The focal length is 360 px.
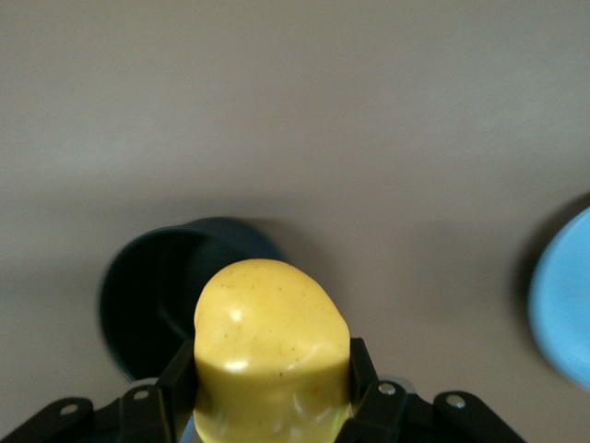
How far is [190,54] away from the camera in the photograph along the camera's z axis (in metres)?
0.344

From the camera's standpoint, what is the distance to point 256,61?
33.5 centimetres

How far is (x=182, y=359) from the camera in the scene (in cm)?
13.6

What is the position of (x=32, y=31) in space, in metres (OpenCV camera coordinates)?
(-0.273, -0.197, 0.365)

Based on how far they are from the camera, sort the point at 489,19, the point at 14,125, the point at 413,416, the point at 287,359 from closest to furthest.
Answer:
the point at 413,416 < the point at 287,359 < the point at 489,19 < the point at 14,125

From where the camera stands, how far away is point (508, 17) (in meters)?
0.295

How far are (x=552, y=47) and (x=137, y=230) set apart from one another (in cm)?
42.3

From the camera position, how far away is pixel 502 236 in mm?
324

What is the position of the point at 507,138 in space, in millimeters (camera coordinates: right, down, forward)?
(184, -74, 310)

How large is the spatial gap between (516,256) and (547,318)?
0.196ft

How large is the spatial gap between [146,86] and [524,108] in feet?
1.158

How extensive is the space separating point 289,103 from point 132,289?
0.761 feet

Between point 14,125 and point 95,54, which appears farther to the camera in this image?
point 14,125

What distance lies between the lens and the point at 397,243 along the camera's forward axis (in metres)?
0.342

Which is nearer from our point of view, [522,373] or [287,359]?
[287,359]

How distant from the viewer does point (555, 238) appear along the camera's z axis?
0.302 metres

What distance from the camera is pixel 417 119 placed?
1.051ft

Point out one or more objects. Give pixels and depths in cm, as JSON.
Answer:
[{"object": "potato", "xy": [269, 346], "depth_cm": 13.1}]
